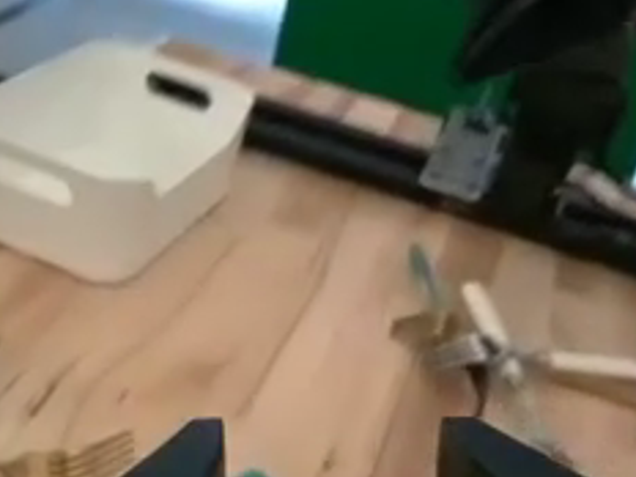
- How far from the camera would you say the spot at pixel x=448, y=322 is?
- 612mm
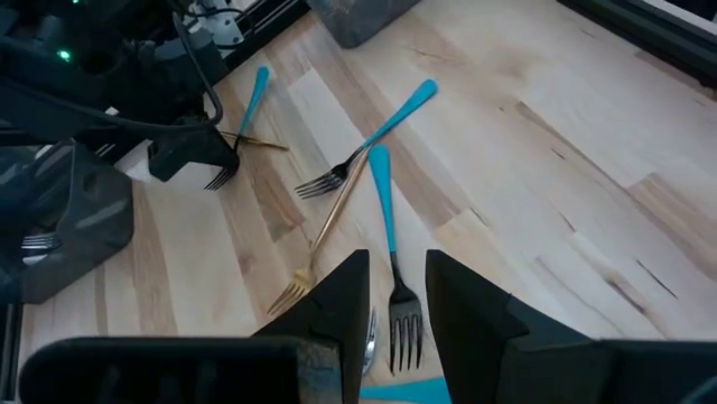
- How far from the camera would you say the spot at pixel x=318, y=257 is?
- 334mm
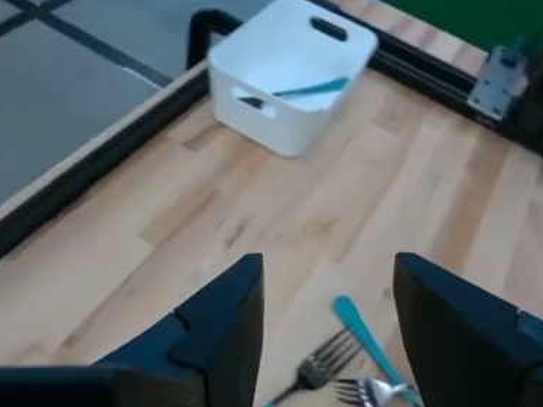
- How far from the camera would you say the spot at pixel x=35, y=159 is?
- 1494mm
